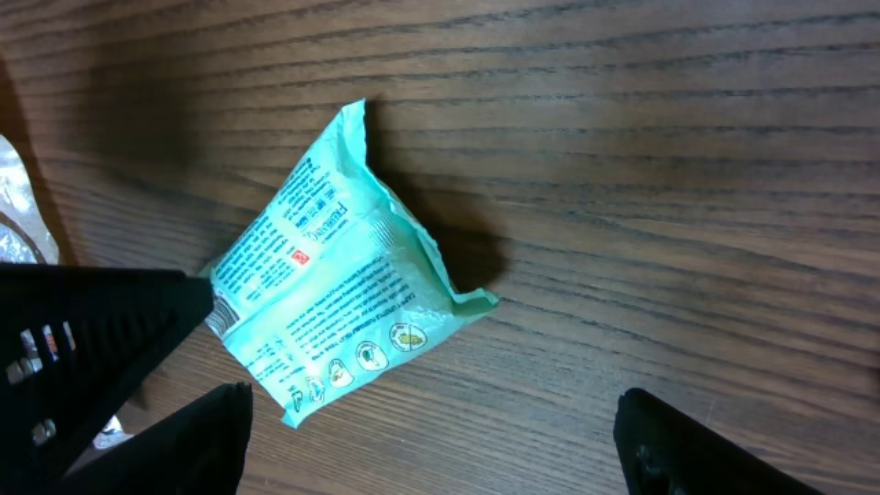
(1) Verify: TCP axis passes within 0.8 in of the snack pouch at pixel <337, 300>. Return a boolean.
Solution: false
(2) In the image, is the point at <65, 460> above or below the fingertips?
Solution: below
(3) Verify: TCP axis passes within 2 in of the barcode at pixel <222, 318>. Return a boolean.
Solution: false
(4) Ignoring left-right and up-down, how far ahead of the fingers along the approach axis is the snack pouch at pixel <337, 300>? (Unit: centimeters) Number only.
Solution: 5.8
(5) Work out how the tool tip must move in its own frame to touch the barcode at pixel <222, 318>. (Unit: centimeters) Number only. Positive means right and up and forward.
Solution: (-8.8, -3.1, 8.0)
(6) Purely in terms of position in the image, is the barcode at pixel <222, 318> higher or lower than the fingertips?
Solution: higher
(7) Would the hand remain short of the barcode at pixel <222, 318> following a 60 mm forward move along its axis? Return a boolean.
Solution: true
